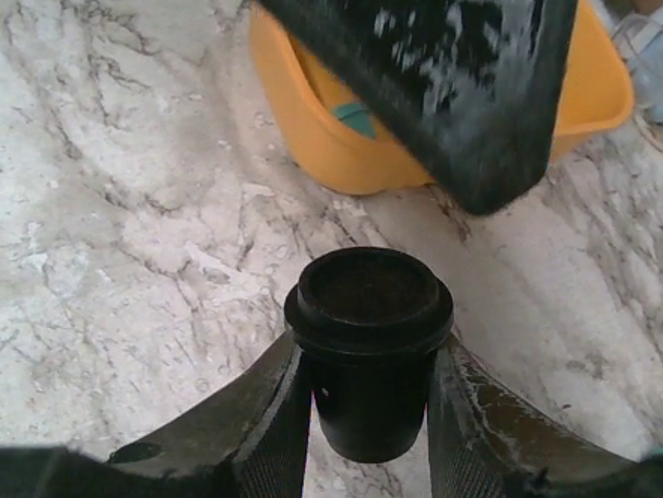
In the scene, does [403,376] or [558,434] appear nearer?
[558,434]

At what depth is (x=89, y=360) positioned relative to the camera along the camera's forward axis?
10.60 inches

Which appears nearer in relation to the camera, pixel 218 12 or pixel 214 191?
pixel 214 191

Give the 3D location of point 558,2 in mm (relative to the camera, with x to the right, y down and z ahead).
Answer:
(27, -29, 69)

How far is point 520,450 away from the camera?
7.2 cm

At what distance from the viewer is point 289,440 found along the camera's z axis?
8.7 centimetres

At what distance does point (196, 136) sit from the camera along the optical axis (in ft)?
1.106

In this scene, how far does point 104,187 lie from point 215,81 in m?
0.096

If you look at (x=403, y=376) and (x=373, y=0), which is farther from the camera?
(x=403, y=376)

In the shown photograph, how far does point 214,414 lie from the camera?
0.297 feet

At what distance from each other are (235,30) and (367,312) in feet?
1.011

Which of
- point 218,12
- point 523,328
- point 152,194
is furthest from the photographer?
point 218,12

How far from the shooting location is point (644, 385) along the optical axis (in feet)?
1.194

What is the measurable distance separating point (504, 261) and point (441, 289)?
25.7 centimetres

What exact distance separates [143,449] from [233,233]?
245mm

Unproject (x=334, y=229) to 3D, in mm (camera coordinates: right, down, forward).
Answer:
(2, -11, 340)

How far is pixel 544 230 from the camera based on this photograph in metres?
0.394

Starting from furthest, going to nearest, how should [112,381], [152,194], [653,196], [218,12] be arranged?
1. [653,196]
2. [218,12]
3. [152,194]
4. [112,381]

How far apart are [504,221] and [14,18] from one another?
0.307 m

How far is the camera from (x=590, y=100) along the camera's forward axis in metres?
0.408

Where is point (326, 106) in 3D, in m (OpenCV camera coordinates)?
(-0.002, -0.089, 0.374)

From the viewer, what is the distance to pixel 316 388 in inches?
5.09

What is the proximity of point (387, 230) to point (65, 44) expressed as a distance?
0.204 meters
